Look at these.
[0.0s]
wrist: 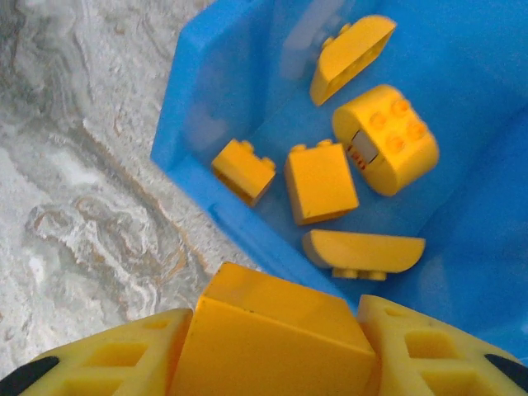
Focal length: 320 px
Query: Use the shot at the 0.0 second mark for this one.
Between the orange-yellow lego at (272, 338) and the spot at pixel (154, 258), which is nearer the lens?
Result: orange-yellow lego at (272, 338)
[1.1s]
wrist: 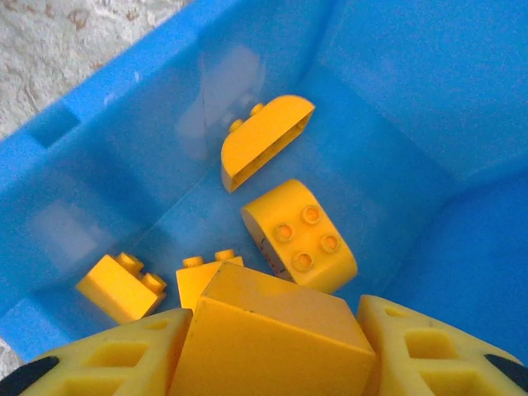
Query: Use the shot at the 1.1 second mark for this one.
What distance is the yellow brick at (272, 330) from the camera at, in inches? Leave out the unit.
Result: 2.6
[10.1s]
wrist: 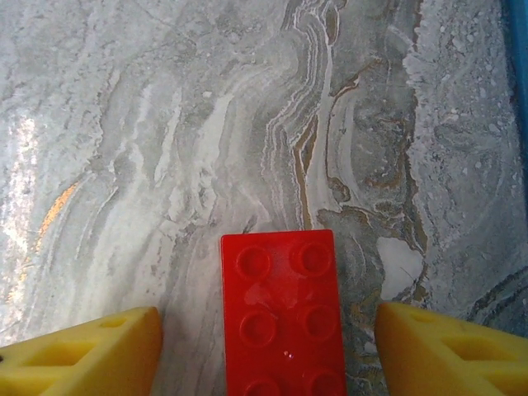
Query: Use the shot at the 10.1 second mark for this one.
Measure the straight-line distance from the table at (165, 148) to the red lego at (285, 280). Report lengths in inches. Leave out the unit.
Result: 2.2
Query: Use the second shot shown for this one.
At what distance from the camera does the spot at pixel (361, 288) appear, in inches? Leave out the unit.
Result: 7.5
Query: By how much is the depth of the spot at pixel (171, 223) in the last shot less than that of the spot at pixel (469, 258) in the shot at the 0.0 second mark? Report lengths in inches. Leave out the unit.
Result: 1.5
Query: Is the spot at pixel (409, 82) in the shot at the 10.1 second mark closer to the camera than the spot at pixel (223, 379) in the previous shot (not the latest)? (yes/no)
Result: No
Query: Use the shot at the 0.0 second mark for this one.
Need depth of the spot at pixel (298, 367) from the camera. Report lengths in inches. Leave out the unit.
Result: 2.6
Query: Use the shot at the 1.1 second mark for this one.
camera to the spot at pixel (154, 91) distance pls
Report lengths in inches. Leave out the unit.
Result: 3.8
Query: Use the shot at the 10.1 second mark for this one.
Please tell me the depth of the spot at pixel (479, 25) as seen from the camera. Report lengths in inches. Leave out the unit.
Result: 5.4
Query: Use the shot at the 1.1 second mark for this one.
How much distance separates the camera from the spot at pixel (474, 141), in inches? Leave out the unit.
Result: 7.3
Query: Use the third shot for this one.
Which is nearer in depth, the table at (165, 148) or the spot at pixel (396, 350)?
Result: spot at pixel (396, 350)
